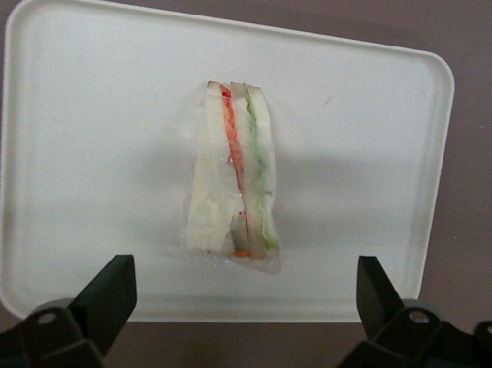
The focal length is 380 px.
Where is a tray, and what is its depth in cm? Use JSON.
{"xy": [105, 81], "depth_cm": 29.5}
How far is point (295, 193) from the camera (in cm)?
33.2
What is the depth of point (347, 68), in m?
0.33
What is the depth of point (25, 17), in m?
0.28
